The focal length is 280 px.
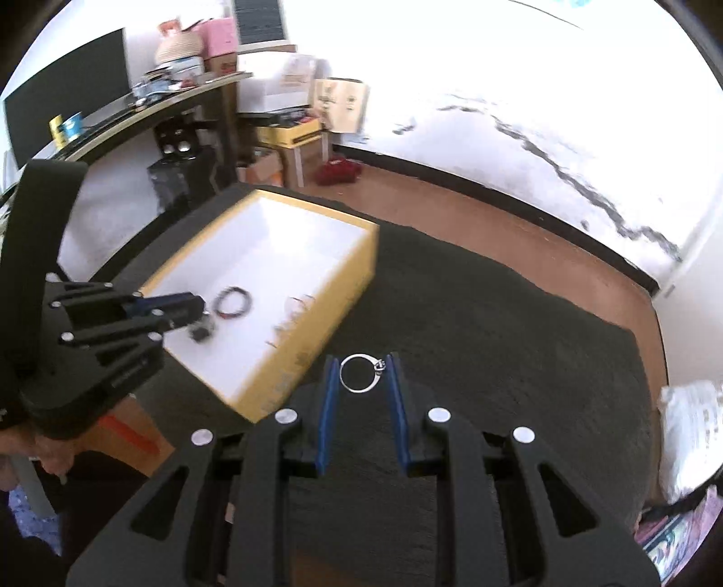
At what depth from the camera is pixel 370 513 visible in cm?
24.7

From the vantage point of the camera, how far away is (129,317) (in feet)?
0.415

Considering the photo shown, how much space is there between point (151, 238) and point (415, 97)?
5.449 feet

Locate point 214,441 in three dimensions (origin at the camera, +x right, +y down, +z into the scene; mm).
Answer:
(-41, 41, 61)

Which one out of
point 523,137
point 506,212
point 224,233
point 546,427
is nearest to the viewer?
point 546,427

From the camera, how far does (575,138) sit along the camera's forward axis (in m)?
0.929

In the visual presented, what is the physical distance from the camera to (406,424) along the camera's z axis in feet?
0.250

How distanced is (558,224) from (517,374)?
141.2 cm

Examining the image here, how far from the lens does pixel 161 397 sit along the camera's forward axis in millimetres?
312

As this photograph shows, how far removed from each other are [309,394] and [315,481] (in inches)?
10.23

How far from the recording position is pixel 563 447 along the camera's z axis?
0.923 ft

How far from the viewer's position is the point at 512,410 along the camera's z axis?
1.072 ft

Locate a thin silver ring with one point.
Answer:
(362, 374)

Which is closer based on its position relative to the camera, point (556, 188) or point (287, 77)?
point (287, 77)

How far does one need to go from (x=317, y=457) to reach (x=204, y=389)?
0.352 m

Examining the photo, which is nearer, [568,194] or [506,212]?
[568,194]

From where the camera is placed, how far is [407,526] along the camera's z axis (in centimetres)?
23.6

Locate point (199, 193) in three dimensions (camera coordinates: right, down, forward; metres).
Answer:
(-0.732, -0.458, 1.024)
